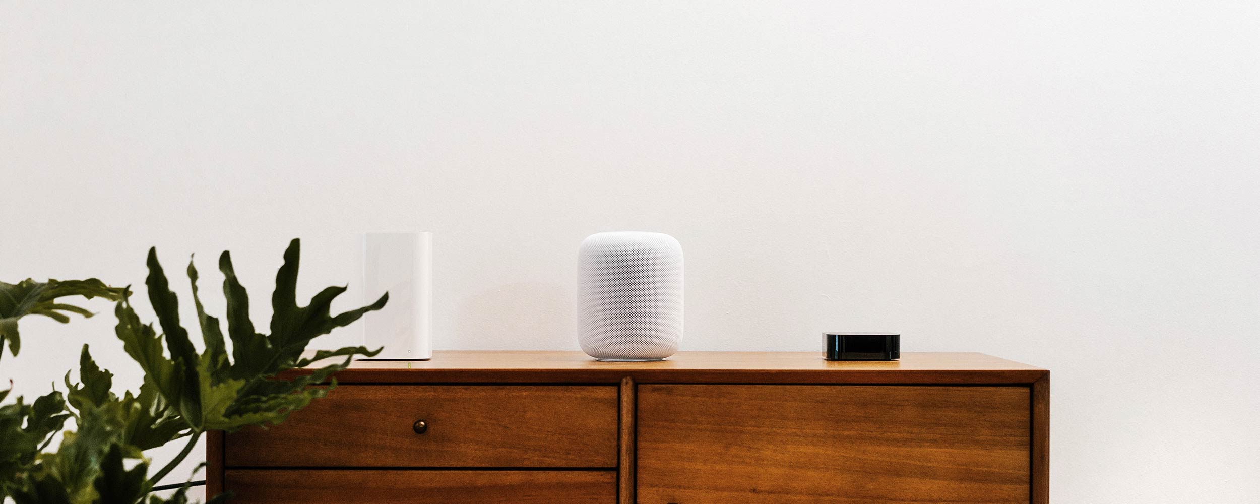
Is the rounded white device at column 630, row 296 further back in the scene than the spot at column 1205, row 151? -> no
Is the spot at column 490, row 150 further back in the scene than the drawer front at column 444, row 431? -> yes
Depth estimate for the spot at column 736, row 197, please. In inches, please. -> Somewhere near 60.1 inches.
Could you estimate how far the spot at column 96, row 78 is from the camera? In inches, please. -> Roughly 60.2 inches from the viewpoint.
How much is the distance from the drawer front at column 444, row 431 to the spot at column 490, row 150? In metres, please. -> That's roughly 0.519 metres.
